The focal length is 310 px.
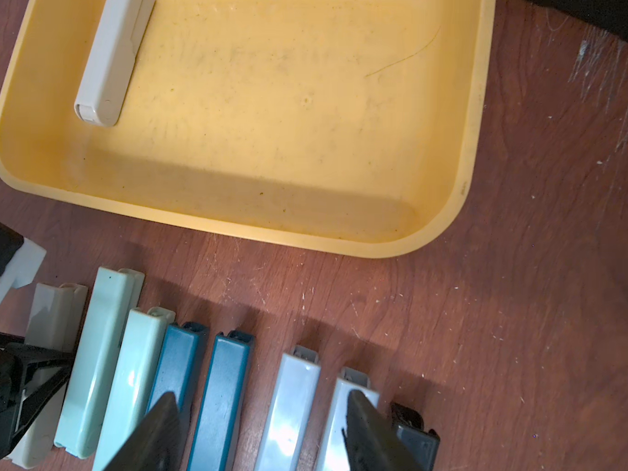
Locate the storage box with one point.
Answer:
(173, 207)

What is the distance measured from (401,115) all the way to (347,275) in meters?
0.128

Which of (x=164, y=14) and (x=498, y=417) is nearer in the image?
(x=498, y=417)

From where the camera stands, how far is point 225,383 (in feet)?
0.688

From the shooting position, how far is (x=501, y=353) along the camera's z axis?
23.4 centimetres

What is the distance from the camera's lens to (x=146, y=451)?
5.9 centimetres

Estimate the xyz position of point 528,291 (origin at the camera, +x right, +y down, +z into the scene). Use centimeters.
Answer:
(14.5, 3.6, 24.0)

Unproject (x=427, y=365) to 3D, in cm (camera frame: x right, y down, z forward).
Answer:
(7.8, 8.7, 23.5)

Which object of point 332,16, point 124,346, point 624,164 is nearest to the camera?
point 124,346

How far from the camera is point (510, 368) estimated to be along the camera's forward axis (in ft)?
0.763

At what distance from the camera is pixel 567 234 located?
0.801ft

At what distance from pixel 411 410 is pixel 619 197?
197 mm

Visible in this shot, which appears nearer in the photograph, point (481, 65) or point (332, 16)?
point (481, 65)

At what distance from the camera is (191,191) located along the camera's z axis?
0.261m

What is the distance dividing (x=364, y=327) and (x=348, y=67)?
0.660ft

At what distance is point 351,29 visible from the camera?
27.6cm

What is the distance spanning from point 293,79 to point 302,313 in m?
0.188

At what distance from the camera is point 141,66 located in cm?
28.4
